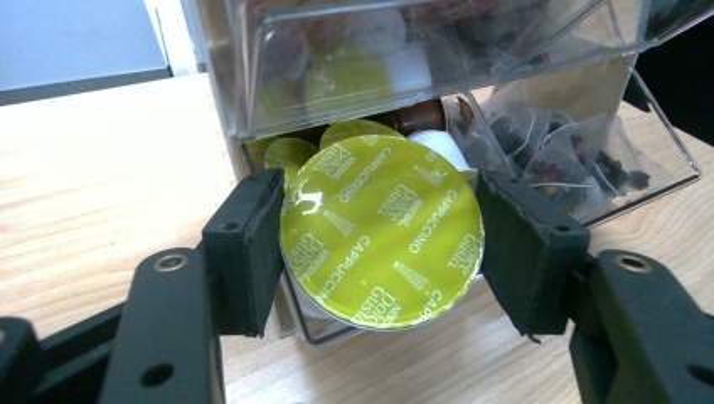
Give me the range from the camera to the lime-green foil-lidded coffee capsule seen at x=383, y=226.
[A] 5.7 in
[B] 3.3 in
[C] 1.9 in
B
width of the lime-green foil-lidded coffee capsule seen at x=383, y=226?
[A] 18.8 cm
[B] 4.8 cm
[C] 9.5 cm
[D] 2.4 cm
B
